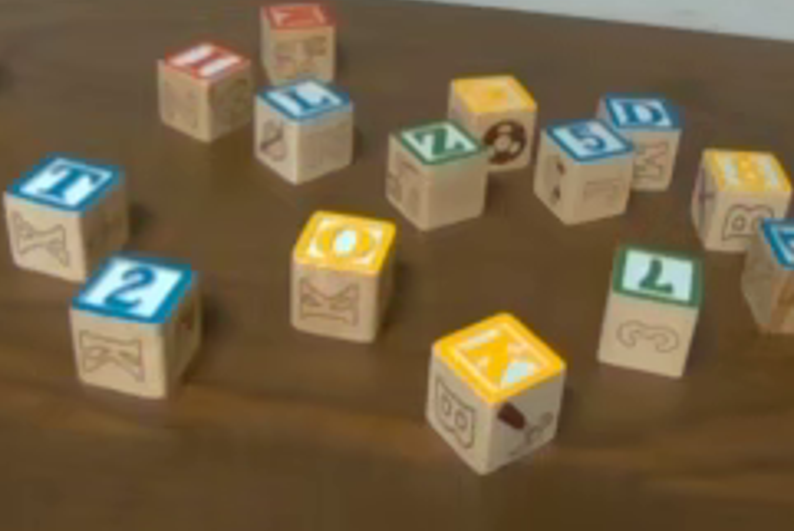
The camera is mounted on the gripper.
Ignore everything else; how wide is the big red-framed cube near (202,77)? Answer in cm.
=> 4 cm.
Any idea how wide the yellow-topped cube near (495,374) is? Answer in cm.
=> 4 cm.
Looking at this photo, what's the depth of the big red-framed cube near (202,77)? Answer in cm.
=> 45 cm.
